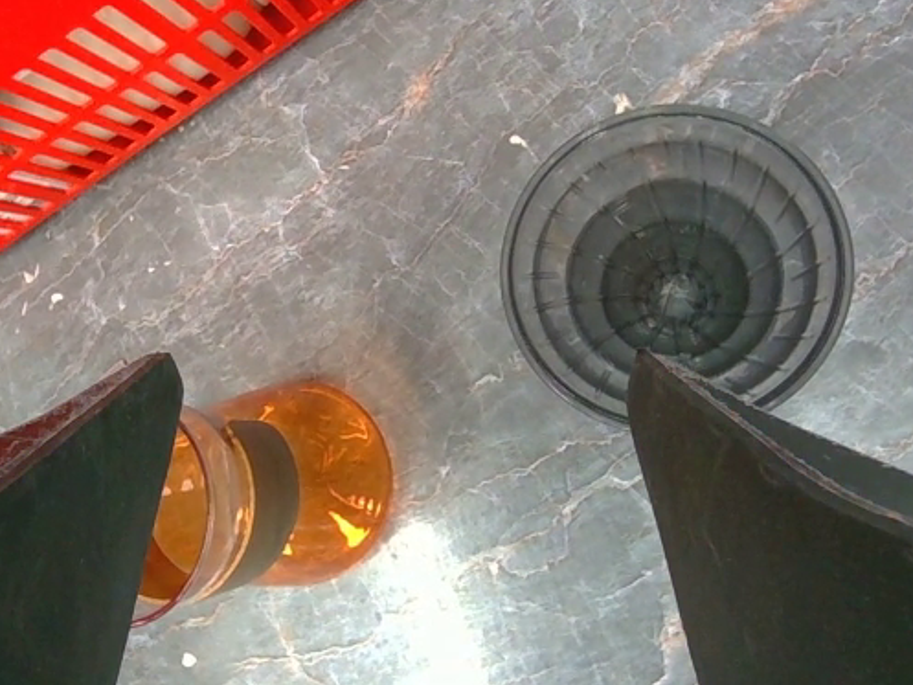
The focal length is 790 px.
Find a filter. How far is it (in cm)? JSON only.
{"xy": [676, 250], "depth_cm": 30.7}
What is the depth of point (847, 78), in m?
0.313
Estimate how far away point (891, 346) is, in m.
0.293
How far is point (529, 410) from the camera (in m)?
0.336
